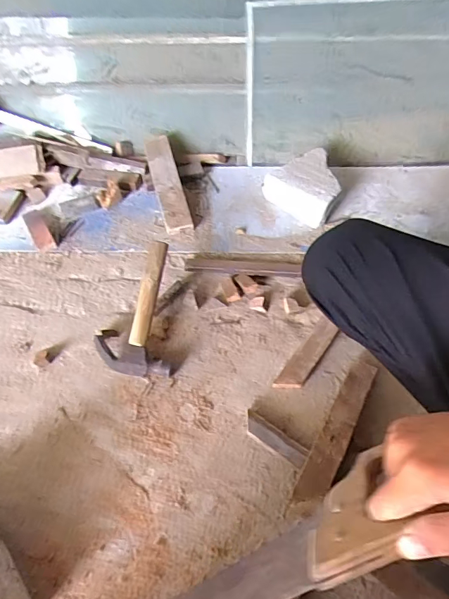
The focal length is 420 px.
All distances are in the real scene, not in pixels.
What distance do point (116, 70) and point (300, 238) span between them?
19.24 inches

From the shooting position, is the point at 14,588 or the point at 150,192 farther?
the point at 150,192

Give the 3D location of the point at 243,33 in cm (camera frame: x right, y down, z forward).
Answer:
(3.5, -49.8, 78.0)

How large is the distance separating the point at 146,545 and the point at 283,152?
2.441 ft

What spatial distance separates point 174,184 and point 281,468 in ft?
1.758

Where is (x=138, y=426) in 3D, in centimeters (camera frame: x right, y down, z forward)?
(-13.0, 19.1, 62.6)

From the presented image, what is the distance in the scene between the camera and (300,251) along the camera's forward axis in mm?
777

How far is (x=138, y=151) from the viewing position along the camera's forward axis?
2.855 ft

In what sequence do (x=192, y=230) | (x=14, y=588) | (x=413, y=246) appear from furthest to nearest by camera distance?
1. (x=192, y=230)
2. (x=14, y=588)
3. (x=413, y=246)

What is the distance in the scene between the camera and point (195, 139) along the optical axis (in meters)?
0.876

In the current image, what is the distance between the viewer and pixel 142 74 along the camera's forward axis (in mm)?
818

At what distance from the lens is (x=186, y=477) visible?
23.23 inches

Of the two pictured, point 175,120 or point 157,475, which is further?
point 175,120

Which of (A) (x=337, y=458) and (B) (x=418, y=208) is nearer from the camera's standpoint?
(A) (x=337, y=458)

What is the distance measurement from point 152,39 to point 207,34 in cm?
10.9

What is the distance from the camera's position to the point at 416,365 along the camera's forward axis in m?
0.413

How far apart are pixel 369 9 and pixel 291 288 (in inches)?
21.05

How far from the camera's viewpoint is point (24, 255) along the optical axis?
2.573ft

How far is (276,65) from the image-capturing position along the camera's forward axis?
814 millimetres

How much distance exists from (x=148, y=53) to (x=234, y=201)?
1.062 feet

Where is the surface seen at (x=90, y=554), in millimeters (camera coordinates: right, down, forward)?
(-176, 334, 547)

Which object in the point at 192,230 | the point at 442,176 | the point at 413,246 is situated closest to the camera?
the point at 413,246

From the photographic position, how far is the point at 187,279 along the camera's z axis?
74.9 cm
